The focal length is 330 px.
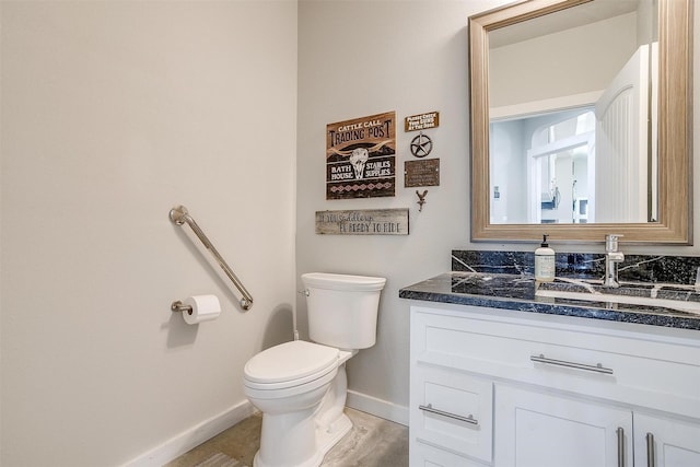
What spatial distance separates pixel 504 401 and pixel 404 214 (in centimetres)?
100

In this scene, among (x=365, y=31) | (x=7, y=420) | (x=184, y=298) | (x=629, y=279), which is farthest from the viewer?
(x=365, y=31)

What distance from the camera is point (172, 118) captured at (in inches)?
58.0

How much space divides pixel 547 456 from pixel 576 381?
23cm

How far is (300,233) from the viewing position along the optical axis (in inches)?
84.3

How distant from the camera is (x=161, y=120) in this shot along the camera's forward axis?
1.43 meters

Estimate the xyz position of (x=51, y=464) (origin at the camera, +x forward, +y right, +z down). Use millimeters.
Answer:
(1139, -1025, 793)

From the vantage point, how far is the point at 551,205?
1405mm

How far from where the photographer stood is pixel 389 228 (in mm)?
1785

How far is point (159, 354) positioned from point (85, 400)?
274 mm

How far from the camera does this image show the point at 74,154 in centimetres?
118

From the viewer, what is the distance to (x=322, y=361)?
142 cm

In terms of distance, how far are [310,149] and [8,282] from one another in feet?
4.95

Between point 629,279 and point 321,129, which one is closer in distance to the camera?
point 629,279

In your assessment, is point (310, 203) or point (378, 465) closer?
point (378, 465)

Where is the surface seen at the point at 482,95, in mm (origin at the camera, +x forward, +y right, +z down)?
(1526, 612, -635)

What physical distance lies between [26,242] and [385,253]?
1.45 m

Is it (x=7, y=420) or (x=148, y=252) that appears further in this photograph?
(x=148, y=252)

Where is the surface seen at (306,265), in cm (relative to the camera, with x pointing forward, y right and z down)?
(212, -28, 20)

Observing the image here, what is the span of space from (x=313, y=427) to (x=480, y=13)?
2024 millimetres

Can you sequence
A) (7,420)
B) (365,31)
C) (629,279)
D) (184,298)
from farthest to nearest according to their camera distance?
(365,31) > (184,298) > (629,279) > (7,420)

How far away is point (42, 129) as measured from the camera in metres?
1.11

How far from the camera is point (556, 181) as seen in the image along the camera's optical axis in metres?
1.40
